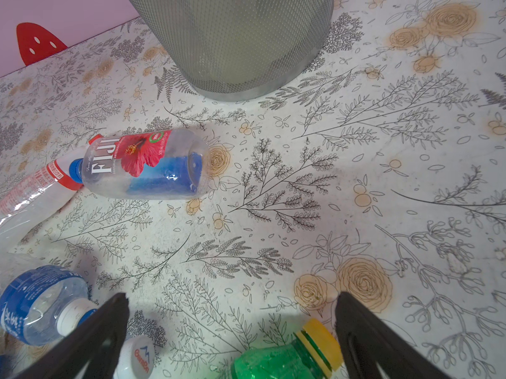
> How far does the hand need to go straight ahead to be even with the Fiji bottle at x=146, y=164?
Approximately 12.5 cm.
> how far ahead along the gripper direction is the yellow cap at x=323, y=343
Around 2.4 cm forward.
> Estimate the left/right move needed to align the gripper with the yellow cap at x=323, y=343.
Just about 6.2 cm to the right.
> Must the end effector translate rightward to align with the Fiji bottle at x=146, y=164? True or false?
False
